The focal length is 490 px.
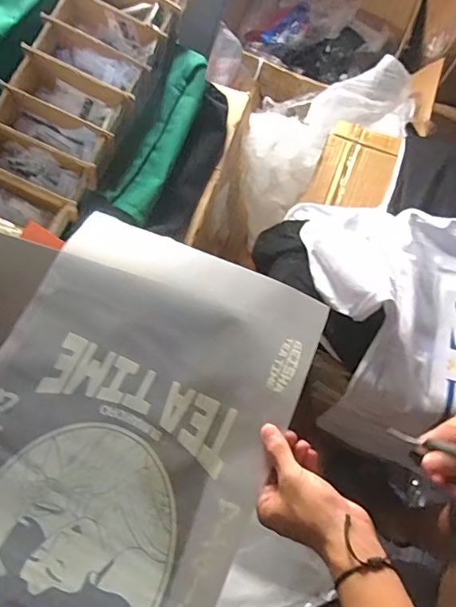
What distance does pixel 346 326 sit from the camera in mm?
839

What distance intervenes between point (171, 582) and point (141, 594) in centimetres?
3.0

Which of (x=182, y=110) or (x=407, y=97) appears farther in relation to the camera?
(x=407, y=97)

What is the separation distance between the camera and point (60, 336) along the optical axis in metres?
0.53

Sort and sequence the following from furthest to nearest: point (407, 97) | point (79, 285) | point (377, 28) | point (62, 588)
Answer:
point (377, 28), point (407, 97), point (79, 285), point (62, 588)

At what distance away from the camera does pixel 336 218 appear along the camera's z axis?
36.55 inches

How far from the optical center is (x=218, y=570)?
46.1 centimetres

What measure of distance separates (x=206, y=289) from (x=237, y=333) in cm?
6.2

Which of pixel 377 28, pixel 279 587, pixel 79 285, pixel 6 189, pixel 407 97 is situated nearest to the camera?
pixel 79 285

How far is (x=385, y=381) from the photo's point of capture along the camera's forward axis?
0.82 meters

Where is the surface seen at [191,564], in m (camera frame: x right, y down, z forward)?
(-0.035, 0.252, 0.463)

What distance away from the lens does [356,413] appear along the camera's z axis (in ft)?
2.90

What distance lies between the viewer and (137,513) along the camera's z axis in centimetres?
47.8

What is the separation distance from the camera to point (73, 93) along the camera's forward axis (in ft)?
2.71

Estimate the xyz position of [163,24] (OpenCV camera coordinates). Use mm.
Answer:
(-109, -469, 841)

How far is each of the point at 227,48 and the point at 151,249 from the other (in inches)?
33.68

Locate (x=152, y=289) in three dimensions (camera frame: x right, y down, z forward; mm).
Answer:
(-85, -15, 547)

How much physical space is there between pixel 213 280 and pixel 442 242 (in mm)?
547

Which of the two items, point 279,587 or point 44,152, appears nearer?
point 44,152

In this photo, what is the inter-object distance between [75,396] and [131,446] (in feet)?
0.26

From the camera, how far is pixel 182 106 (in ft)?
2.79

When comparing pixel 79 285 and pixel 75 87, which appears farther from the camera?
pixel 75 87

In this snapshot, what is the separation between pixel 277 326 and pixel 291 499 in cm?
18.2
